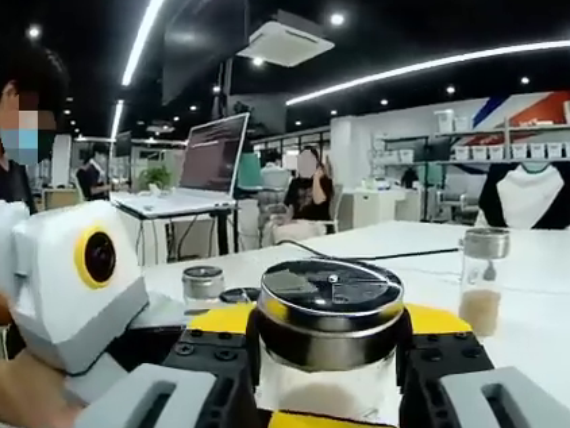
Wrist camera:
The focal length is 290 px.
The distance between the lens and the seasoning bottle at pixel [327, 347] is 0.09 metres.
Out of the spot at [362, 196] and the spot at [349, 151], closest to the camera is the spot at [362, 196].
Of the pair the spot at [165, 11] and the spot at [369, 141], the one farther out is the spot at [369, 141].
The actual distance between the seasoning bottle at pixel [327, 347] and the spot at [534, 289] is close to 0.45 metres.
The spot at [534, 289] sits 0.31 metres from the camera.
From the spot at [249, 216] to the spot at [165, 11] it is 2.60 metres.
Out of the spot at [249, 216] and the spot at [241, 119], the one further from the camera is the spot at [249, 216].
